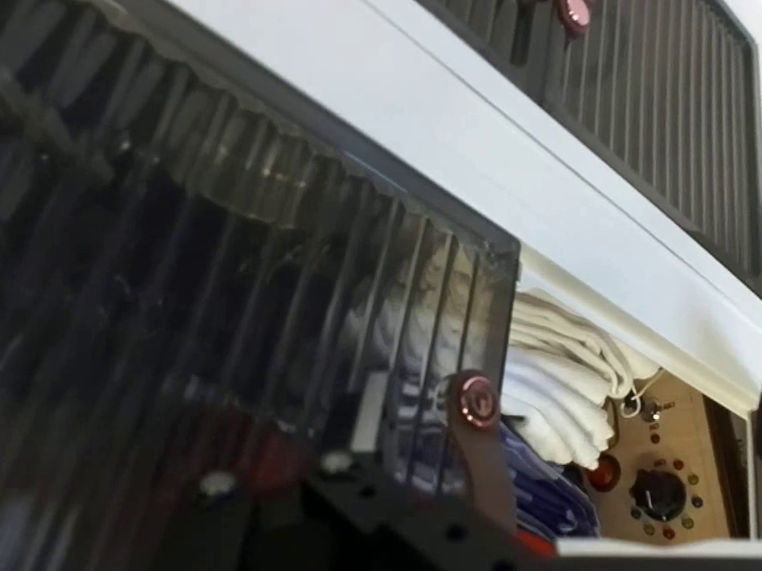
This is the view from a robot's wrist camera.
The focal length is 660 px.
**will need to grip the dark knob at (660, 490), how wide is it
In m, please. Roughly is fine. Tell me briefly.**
That'd be about 0.03 m.

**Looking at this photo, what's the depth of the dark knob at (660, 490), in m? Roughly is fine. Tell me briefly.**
Looks like 0.38 m.

